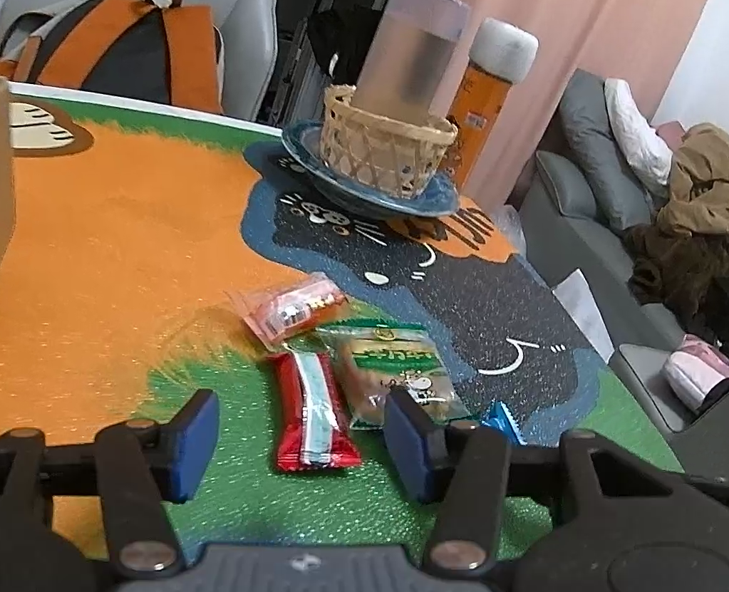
Give the pixel coordinates of a woven basket.
Answer: column 384, row 149
what is distance of the blue plate to the camera
(Unit: mm) Roughly is fine. Tell me briefly.
Answer: Roughly 405 mm from the viewpoint.
Is the spot at column 45, row 232 farther from the camera than the spot at column 164, row 408, or is it the other way around? Tell me briefly.
Answer: The spot at column 45, row 232.
